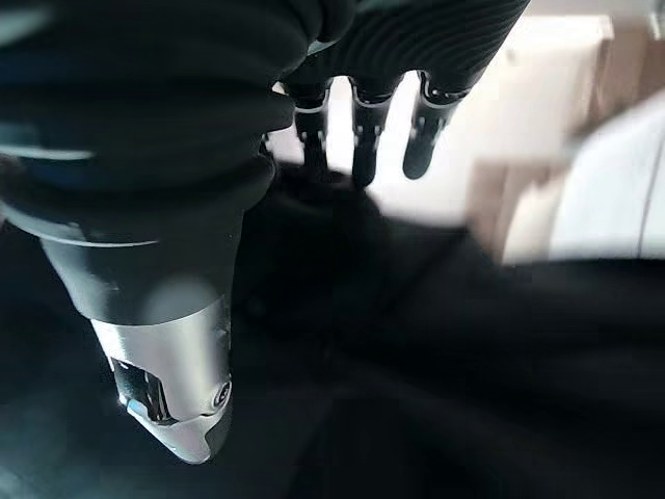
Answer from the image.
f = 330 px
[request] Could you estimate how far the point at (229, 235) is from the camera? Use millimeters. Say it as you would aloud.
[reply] sixty-five millimetres
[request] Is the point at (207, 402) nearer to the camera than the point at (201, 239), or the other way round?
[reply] the point at (201, 239)
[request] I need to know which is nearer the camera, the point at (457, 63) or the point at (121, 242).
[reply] the point at (121, 242)
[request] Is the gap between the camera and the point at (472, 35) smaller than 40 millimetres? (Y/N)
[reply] N
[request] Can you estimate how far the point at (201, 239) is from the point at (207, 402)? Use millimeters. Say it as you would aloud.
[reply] fifty millimetres
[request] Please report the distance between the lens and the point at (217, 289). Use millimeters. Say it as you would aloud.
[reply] seventy-two millimetres
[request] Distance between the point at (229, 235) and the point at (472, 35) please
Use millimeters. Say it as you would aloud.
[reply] seventy-eight millimetres
